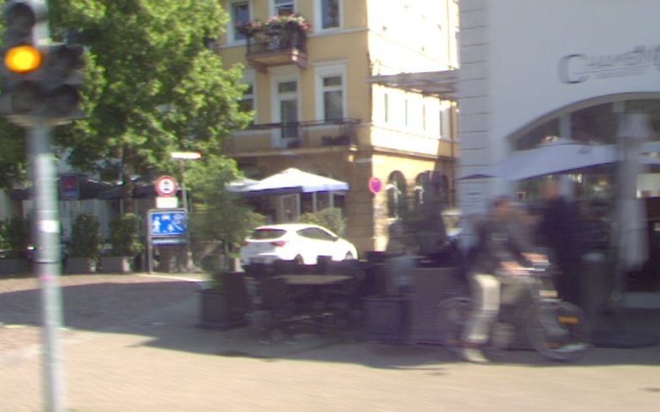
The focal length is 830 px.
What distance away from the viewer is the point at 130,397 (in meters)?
7.78

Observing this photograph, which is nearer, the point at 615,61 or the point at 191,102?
the point at 615,61

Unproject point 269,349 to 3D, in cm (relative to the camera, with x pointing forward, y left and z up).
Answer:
(1060, 74, -176)

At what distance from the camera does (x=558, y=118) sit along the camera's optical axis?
13289mm

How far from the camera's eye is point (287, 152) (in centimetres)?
3289

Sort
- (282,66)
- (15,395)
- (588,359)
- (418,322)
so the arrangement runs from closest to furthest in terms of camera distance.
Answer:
(15,395) → (588,359) → (418,322) → (282,66)

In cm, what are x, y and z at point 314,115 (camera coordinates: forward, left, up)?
(3312, 55, 343)

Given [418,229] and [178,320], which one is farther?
[178,320]

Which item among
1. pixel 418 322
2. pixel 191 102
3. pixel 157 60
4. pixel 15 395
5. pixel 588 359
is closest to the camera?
pixel 15 395

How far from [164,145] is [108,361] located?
17.0 metres

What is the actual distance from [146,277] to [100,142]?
394 centimetres

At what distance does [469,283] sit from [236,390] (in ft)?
8.80

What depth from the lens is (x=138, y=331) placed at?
1220 centimetres

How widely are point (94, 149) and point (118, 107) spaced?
1.93 meters

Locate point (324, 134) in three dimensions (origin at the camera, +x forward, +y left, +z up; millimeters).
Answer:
(32916, 147, 2722)

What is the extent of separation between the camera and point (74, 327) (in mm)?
12918

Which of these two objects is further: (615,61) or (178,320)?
(178,320)

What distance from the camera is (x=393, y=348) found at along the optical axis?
32.7ft

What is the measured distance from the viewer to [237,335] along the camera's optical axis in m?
11.8

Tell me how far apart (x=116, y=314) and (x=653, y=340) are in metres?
8.99

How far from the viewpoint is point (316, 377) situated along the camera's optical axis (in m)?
8.55

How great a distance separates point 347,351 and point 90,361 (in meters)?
2.96

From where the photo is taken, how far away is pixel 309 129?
33.2m
